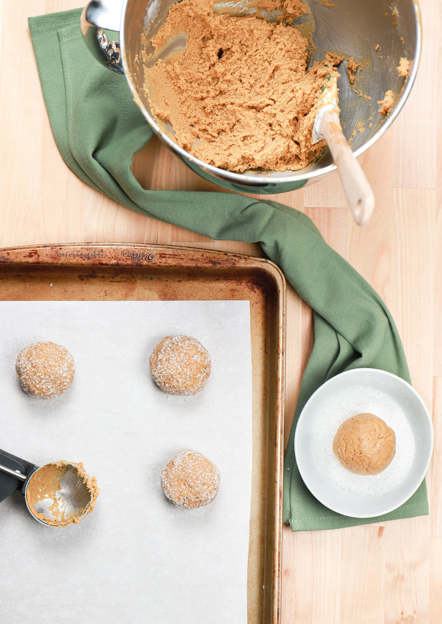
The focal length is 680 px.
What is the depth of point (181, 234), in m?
0.53
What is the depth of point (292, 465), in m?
0.52
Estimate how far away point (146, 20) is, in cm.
42.4
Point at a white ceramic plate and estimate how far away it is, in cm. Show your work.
Location: (351, 404)
Opposite edges: (348, 515), (378, 370)
Apparent size = sqrt((378 - 348)^2 + (515 - 370)^2) = 148 px
Physical size: about 11.4 cm
Depth = focal length * physical size / apparent size = 680 * 11.4 / 148 = 52.4 cm
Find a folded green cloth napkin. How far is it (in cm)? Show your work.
Location: (220, 215)
Opposite edges: (29, 20), (426, 511)
Apparent size = sqrt((426 - 29)^2 + (511 - 20)^2) = 631 px
Physical size: about 47.7 cm
Depth = focal length * physical size / apparent size = 680 * 47.7 / 631 = 51.4 cm
